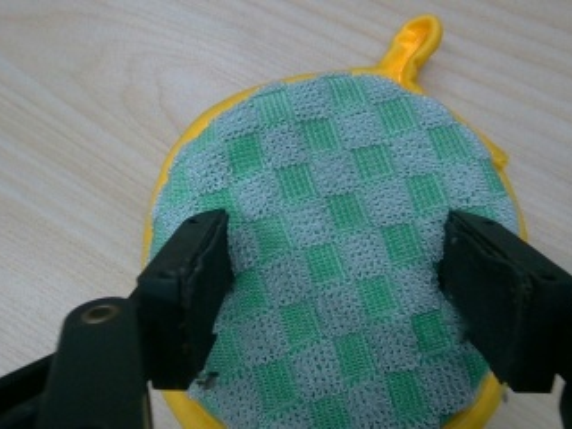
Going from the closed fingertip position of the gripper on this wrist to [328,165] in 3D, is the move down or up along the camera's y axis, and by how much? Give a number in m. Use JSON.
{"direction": "up", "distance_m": 0.020}

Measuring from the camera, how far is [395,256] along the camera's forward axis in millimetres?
99

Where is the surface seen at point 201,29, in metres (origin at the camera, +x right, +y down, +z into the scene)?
(-0.034, -0.074, 0.155)

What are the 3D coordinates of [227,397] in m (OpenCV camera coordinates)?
(-0.014, 0.045, 0.096)

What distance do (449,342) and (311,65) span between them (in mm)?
108

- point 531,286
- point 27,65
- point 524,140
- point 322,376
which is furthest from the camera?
point 27,65

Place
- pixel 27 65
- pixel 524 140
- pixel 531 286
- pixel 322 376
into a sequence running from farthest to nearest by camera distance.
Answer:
pixel 27 65 → pixel 524 140 → pixel 322 376 → pixel 531 286

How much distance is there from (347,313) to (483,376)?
0.037 metres

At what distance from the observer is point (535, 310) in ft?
0.200

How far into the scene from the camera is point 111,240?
0.138 m

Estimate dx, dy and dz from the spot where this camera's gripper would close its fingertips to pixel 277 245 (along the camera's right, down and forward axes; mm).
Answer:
(-15, 2, -10)

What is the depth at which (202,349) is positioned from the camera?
7.3cm

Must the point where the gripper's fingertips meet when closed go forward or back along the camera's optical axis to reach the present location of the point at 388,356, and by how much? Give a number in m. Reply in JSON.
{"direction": "back", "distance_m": 0.018}

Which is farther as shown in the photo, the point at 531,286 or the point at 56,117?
the point at 56,117

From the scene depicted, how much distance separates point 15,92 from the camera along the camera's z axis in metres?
0.155

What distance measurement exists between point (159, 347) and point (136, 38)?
134 mm

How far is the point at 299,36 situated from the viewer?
15.1 cm

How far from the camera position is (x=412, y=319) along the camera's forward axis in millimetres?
96

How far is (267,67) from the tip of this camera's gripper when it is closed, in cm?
7.6

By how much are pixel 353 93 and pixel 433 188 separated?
36 mm

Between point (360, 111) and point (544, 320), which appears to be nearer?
point (544, 320)

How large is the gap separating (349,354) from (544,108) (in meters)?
0.116

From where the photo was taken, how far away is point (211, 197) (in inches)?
4.17

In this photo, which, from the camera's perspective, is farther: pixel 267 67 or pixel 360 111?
pixel 267 67

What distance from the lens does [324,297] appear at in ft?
0.322

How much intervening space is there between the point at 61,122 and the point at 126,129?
26 mm

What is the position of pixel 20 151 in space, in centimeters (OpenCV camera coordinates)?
(-9.9, -2.4, 14.9)
